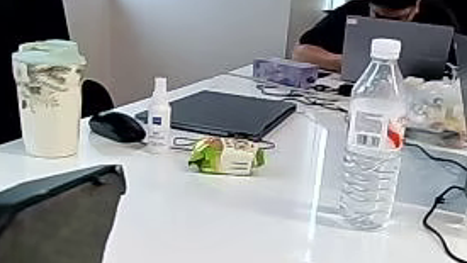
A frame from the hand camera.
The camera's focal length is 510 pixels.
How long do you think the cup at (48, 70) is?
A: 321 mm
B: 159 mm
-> B
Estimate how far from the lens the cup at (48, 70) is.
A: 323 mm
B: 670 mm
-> B
